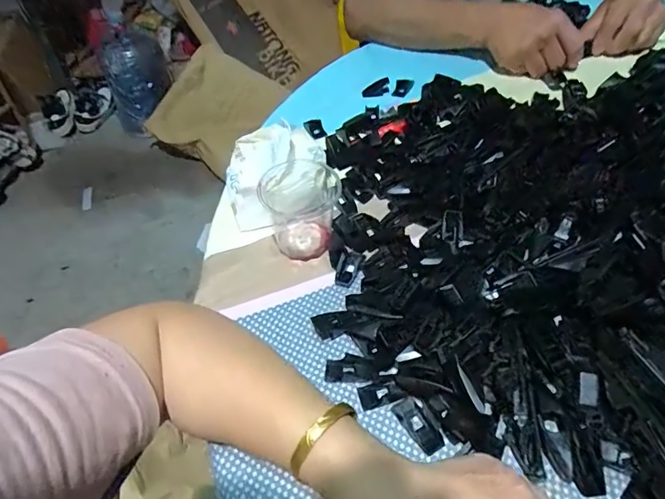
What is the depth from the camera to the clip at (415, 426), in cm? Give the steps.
Opposite edges: (399, 401), (437, 451)
Physical size parallel to the image plane ~ 4.4 cm
Size in the image = sqrt((437 - 399)**2 + (451 - 401)**2) = 63 px
Focal length ~ 460 px
Distance = focal length * physical size / size in the image = 460 * 4.4 / 63 = 32.1 cm
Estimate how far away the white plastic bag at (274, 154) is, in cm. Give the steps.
Opposite edges: (315, 140), (239, 229)
Physical size parallel to the image plane ~ 12.5 cm
Size in the image = sqrt((315 - 239)**2 + (229 - 140)**2) = 117 px
Distance = focal length * physical size / size in the image = 460 * 12.5 / 117 = 49.1 cm
